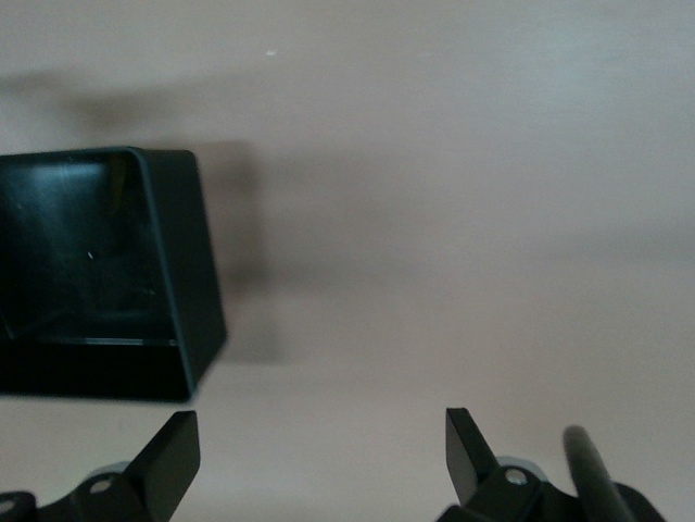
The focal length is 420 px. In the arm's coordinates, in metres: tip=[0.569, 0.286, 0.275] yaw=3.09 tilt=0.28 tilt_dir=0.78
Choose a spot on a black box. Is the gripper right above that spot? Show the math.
Black box: at (112, 309)
Where the gripper would land: (388, 236)
Offset right in the image ≈ -0.305 m
Offset up in the image ≈ -0.086 m
Image right, in the arm's axes = (cos(yaw), sin(yaw)) = (cos(3.09), sin(3.09)) = (-0.999, 0.052)
Image up, in the arm's axes = (-sin(yaw), cos(yaw)) = (-0.052, -0.999)
Move = offset right × image right + offset up × image up = -0.305 × (-0.999, 0.052) + (-0.086) × (-0.052, -0.999) = (0.309, 0.070) m
New position = tip + move = (0.569, 0.286) + (0.309, 0.070) = (0.878, 0.356) m
Length of the move = √(0.309² + 0.070²) = 0.317 m
Lined up (within 0.02 m)? 0.317 ≥ 0.02, so no
